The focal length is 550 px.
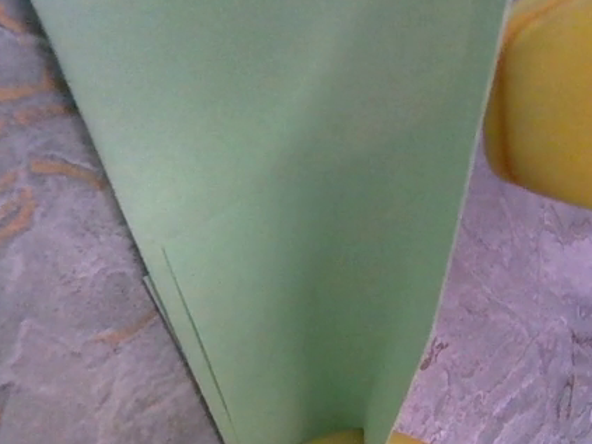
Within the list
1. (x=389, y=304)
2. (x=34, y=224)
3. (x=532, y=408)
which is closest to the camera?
(x=34, y=224)

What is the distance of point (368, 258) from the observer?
0.285 feet

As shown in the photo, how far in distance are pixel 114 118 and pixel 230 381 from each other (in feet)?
0.128

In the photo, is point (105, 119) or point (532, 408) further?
point (532, 408)

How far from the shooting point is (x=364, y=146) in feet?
0.279

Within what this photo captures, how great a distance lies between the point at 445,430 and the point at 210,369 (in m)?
0.070

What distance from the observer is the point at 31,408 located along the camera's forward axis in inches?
2.48

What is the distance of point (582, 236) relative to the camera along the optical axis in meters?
0.184

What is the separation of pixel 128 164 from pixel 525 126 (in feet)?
0.152

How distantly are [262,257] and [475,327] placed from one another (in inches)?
2.90

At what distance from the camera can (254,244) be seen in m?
0.080

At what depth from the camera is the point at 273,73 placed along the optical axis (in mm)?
79

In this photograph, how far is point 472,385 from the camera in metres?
0.130

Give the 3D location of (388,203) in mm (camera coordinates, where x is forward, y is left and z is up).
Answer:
(86, -15, 3)

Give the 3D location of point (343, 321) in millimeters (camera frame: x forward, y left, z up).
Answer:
(87, -8, -16)

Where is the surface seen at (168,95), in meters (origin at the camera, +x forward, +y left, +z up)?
(0.072, 0.016, 0.016)

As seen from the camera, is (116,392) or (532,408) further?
(532,408)

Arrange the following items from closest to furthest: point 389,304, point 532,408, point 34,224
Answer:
point 34,224
point 389,304
point 532,408

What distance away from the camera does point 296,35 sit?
8.0cm

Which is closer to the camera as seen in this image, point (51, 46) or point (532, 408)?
point (51, 46)

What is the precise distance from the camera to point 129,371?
0.071 metres

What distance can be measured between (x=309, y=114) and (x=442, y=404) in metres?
0.077
